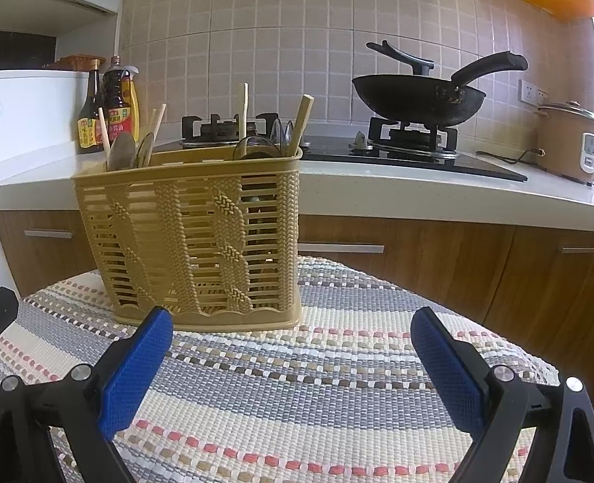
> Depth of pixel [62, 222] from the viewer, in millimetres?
around 376 mm
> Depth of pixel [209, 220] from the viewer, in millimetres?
around 203 mm
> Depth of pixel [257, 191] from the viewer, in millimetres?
around 198 mm
